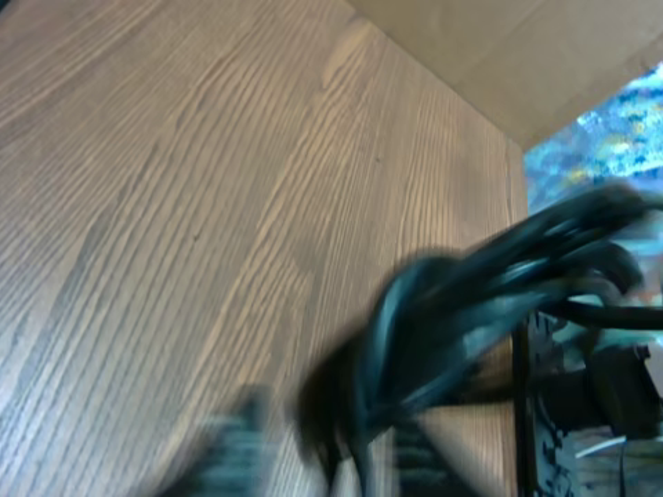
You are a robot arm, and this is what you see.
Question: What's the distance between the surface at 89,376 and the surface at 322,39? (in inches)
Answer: 21.9 in.

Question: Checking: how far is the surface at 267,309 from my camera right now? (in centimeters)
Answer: 40.2 cm.

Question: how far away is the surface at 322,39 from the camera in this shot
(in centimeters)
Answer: 66.2 cm.

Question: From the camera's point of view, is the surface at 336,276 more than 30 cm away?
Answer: Yes.

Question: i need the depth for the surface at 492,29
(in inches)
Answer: 29.7 in.

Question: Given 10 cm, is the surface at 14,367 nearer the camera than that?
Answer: No.

